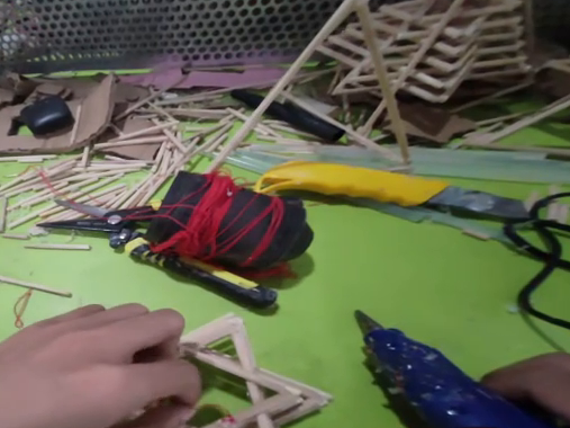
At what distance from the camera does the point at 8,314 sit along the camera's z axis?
191 millimetres

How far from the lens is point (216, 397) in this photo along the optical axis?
198 mm

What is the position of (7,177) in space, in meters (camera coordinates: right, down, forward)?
(-0.252, -0.061, 0.291)

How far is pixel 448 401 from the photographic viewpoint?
190 mm

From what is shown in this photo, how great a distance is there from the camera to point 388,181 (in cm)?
32.9

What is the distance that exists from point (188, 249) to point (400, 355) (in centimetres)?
12.8

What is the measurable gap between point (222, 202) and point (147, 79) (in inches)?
12.24

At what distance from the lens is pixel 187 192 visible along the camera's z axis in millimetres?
216

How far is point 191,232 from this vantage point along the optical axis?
212 millimetres

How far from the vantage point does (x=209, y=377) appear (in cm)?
20.5

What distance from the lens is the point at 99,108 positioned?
0.33 m

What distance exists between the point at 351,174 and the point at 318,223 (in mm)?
50

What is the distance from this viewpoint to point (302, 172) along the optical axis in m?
0.32

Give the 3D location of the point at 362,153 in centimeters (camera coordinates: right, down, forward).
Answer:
(5.3, -6.2, 37.6)

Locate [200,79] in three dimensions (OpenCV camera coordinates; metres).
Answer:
(-0.089, -0.192, 0.430)
